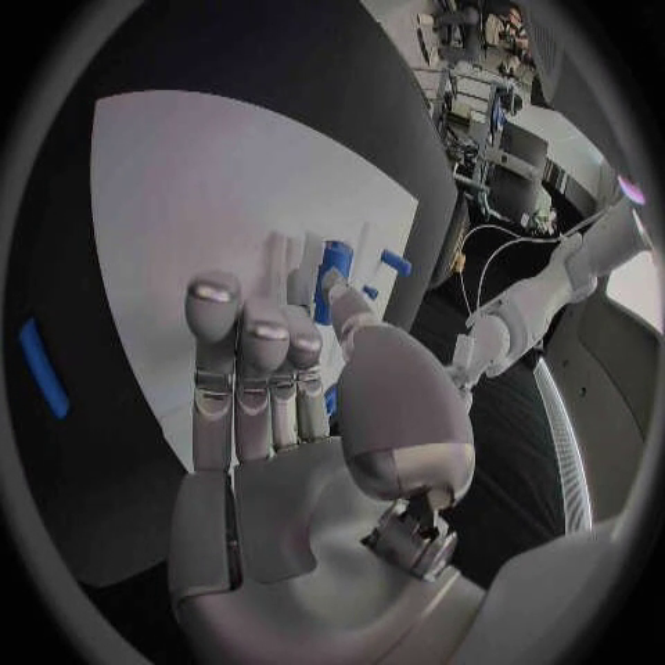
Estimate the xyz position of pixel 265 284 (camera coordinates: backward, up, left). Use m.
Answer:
(-0.141, 0.030, 0.049)

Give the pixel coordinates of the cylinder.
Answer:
(333, 268)

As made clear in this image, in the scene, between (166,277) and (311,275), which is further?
(311,275)

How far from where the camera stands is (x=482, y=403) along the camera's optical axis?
46.59 inches

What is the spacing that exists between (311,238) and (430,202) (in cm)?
34.4

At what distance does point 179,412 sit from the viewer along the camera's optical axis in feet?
0.399

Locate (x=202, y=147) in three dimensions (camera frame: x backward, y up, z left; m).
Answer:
(-0.067, 0.079, 0.066)

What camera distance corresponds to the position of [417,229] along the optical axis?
1.112 ft

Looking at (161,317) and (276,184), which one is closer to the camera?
(161,317)

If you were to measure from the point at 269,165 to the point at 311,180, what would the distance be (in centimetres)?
3.8

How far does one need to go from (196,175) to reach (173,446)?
0.177 meters

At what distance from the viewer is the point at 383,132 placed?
0.156 meters

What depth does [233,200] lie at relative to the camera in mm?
95

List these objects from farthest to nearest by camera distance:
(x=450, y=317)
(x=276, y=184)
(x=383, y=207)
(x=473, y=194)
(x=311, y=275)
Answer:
(x=450, y=317) → (x=473, y=194) → (x=383, y=207) → (x=311, y=275) → (x=276, y=184)

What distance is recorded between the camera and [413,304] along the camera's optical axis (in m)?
0.576

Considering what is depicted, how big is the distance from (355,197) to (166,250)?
16.6cm

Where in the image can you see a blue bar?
(43,366)

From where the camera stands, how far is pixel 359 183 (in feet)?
0.539

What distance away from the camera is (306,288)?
176 millimetres
